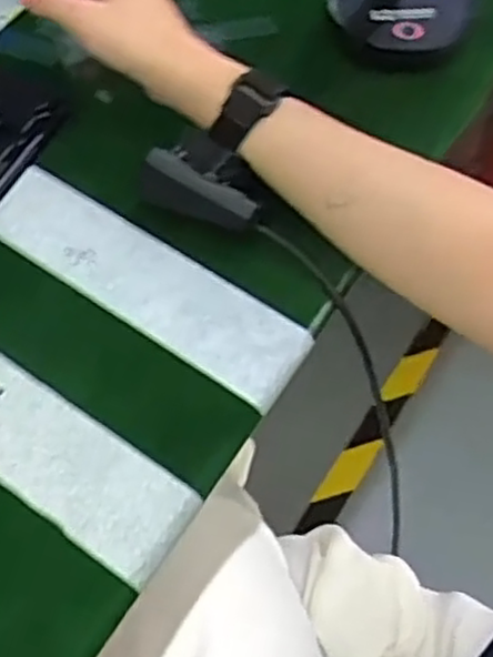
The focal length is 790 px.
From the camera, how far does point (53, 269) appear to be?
44.7 centimetres

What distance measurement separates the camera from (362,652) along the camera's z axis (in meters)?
0.54

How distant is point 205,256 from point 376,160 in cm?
10.8

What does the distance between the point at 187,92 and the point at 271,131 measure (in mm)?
59

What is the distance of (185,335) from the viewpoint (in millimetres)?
432

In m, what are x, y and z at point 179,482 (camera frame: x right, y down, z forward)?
(-0.034, 0.075, 0.390)

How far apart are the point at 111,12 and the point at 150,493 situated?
270mm

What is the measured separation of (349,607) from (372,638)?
2.4 cm

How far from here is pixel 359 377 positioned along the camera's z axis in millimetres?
1300

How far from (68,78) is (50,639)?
362 mm

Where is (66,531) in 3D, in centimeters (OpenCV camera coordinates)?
(-8.6, 9.6, 37.4)

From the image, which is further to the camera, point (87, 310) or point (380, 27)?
point (380, 27)

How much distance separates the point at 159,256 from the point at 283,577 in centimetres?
23.8

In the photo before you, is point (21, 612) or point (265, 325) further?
point (265, 325)

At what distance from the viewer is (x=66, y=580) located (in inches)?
14.43

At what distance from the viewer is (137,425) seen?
400mm

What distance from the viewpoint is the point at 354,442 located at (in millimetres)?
1294

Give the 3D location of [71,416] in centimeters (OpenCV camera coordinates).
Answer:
(-9.1, 4.6, 40.4)

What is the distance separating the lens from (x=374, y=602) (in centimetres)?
56.5

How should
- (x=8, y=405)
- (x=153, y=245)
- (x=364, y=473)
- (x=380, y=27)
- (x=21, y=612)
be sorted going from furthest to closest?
1. (x=364, y=473)
2. (x=380, y=27)
3. (x=153, y=245)
4. (x=8, y=405)
5. (x=21, y=612)

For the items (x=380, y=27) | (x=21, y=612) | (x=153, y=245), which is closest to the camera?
(x=21, y=612)

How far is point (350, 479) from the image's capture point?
126.5 centimetres

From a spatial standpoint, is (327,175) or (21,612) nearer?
(21,612)
